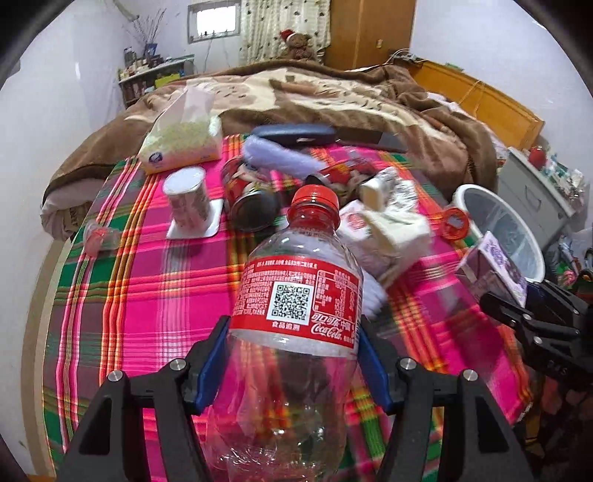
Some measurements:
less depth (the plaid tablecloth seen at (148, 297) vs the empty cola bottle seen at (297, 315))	empty cola bottle
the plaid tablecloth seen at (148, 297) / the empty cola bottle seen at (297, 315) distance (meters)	0.178
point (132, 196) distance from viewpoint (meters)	0.278
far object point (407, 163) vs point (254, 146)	point (407, 163)
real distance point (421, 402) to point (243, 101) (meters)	0.905
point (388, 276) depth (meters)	0.184
